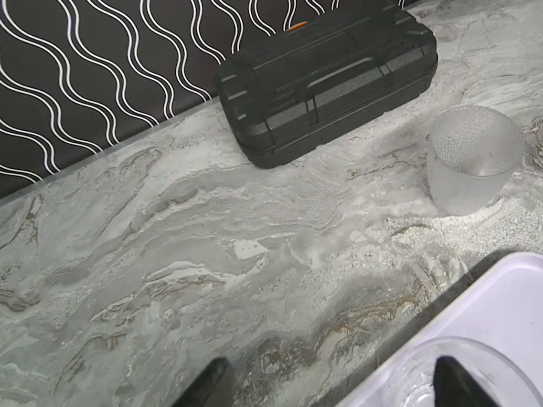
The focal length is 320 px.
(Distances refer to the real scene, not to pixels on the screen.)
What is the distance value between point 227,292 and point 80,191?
0.788 ft

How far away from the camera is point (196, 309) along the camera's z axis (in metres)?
0.317

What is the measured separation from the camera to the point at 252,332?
290 millimetres

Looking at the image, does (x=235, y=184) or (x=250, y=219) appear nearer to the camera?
(x=250, y=219)

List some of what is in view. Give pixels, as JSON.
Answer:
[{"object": "frosted glass", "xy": [472, 159]}]

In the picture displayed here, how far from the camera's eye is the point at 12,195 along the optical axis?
1.589ft

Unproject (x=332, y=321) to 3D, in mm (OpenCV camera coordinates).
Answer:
(54, 94, 273)

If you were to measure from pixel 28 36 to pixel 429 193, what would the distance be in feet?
1.482

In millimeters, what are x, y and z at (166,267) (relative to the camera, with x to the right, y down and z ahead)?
(-99, 59, 348)

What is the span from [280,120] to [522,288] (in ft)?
0.854

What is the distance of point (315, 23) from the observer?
0.383 meters

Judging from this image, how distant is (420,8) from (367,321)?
0.452 metres

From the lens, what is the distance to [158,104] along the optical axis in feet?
1.605

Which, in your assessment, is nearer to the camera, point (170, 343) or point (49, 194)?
point (170, 343)

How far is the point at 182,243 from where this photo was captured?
1.175ft

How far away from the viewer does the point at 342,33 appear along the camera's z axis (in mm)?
360

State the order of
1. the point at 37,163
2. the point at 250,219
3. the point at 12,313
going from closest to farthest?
the point at 250,219 → the point at 12,313 → the point at 37,163

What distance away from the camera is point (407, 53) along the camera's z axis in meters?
0.318
